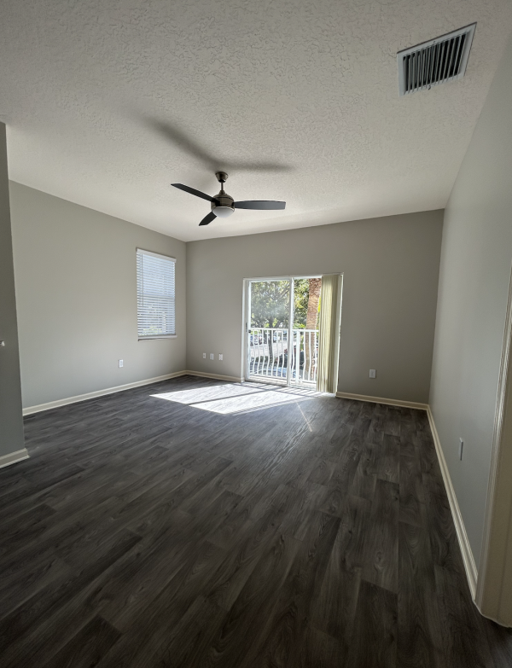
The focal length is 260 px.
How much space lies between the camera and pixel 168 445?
2492mm

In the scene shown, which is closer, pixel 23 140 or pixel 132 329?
pixel 23 140

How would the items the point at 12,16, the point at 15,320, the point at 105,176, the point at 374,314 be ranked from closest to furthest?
the point at 12,16
the point at 15,320
the point at 105,176
the point at 374,314

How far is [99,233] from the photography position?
380cm

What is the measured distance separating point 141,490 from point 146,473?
219mm

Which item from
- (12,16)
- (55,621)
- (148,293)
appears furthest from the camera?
(148,293)

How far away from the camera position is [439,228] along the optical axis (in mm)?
3408

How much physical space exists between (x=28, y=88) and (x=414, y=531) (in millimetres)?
3610

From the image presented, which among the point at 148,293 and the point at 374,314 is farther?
the point at 148,293

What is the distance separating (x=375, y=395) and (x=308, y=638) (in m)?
3.28

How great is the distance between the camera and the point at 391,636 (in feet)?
3.33

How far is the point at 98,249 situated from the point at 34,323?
4.33ft

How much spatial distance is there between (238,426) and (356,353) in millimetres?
2127

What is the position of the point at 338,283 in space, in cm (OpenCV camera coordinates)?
(127, -78, 406)

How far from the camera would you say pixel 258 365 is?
539cm

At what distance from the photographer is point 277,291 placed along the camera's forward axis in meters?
4.80

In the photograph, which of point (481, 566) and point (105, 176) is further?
point (105, 176)

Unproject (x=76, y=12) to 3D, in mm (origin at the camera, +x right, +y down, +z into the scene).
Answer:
(-852, -1526, 1249)

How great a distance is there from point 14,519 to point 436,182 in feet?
14.5

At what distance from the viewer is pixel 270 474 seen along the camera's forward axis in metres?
2.06

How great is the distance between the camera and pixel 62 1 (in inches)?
47.5

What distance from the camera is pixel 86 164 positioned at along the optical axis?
8.36 feet

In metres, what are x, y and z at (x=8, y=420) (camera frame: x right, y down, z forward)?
(-1.99, 0.69, 2.12)
